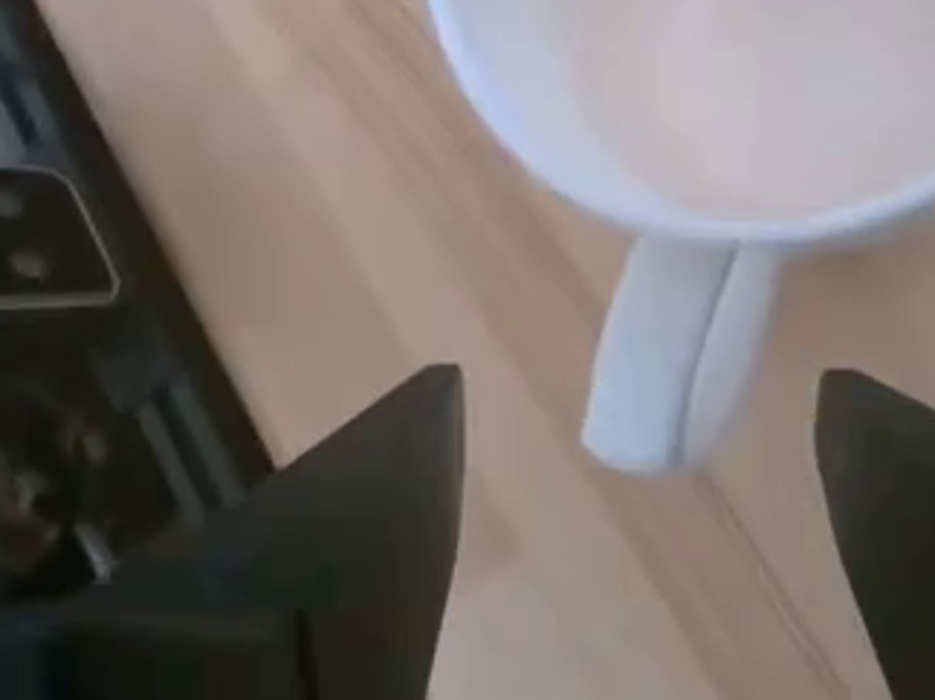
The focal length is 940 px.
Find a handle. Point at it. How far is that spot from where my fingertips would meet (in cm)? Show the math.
Where the fingertips would meet: at (665, 413), depth ≈ 10.9 cm
Handle: at (693, 302), depth ≈ 11.9 cm
Ahead = object depth - fingertip depth = 11.9 - 10.9 = 1.0 cm
Right of the fingertips ≈ 0.4 cm
Down from the fingertips ≈ -1.2 cm
Total distance = √(ahead² + right² + down²) = √(1.0² + 0.4² + (-1.2)²) = 1.6 cm
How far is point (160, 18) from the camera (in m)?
0.256
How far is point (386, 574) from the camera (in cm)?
6.4
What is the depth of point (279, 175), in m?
0.239
